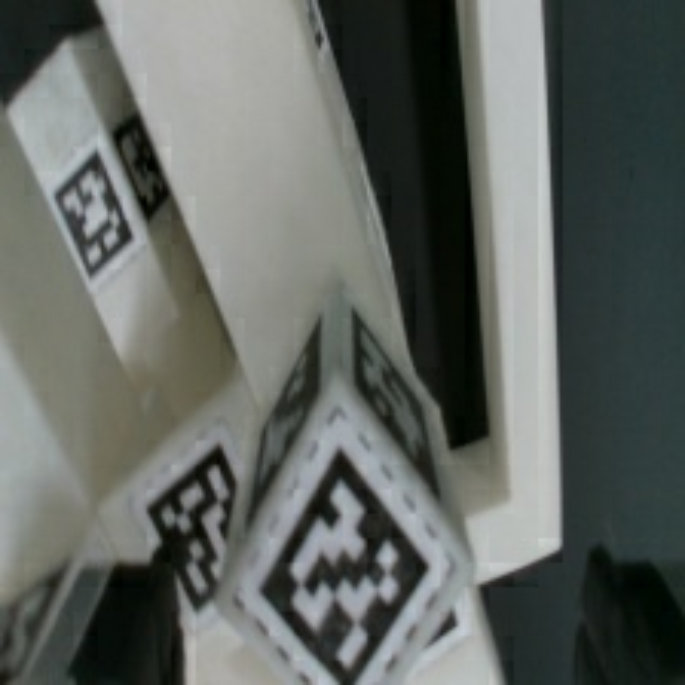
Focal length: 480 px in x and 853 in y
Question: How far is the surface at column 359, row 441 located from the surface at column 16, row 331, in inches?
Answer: It's about 3.1 in.

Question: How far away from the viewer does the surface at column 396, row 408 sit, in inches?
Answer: Approximately 3.4 in.

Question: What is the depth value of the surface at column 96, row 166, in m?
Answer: 0.164 m or so.

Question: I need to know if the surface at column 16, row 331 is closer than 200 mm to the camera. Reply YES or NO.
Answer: YES.

